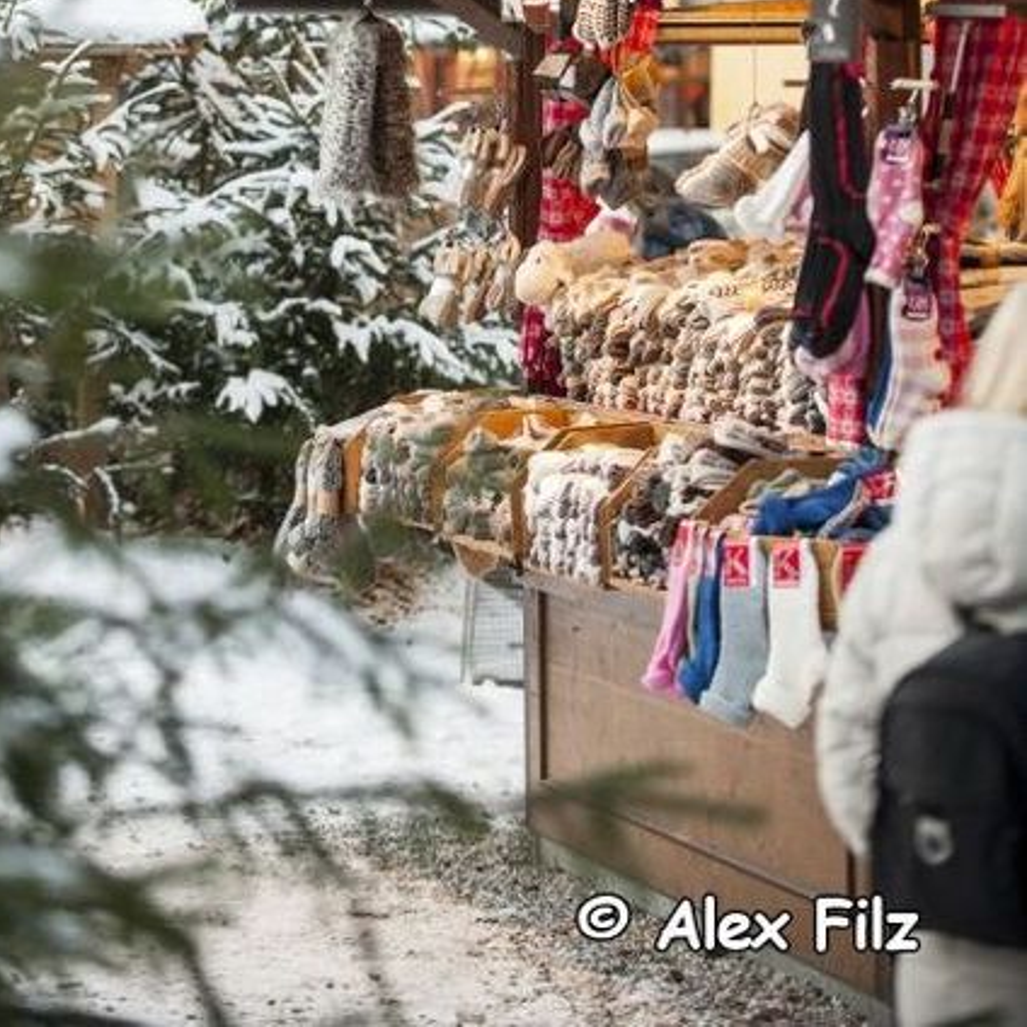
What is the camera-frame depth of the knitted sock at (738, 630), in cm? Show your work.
Edges: (754, 537), (727, 722)
True span parallel to the image plane ≈ 38.8 cm
Apparent span = sqrt((754 - 727)^2 + (722 - 537)^2) = 187 px
Focal length ≈ 5140 px
Depth = focal length * true span / apparent span = 5140 * 38.8 / 187 = 1066.5 cm
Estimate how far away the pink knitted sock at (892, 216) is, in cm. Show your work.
Edges: (896, 124), (894, 288)
True span parallel to the image plane ≈ 33.8 cm
Apparent span = sqrt((896 - 894)^2 + (288 - 124)^2) = 164 px
Depth = focal length * true span / apparent span = 5140 * 33.8 / 164 = 1059.3 cm
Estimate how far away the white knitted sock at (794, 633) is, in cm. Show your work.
Edges: (803, 538), (784, 727)
True span parallel to the image plane ≈ 38.4 cm
Apparent span = sqrt((803 - 784)^2 + (727 - 538)^2) = 190 px
Depth = focal length * true span / apparent span = 5140 * 38.4 / 190 = 1038.8 cm
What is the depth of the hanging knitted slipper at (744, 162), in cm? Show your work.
Edges: (695, 204), (795, 109)
True span parallel to the image plane ≈ 35.5 cm
Apparent span = sqrt((795 - 695)^2 + (204 - 109)^2) = 138 px
Depth = focal length * true span / apparent span = 5140 * 35.5 / 138 = 1322.2 cm
